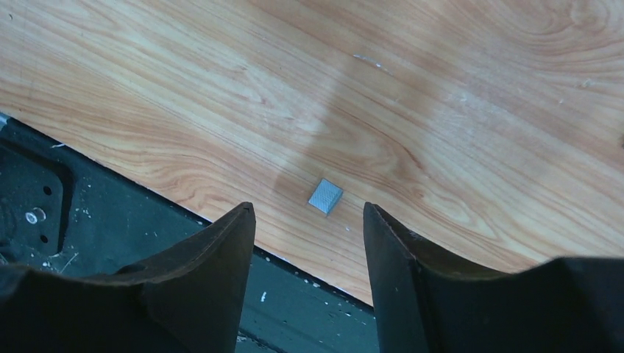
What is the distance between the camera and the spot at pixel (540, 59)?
12.3 cm
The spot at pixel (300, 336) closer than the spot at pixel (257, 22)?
No
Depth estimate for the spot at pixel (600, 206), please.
13.7 cm
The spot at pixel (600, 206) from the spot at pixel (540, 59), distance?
7.1 cm
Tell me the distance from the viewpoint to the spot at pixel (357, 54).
13.7 cm
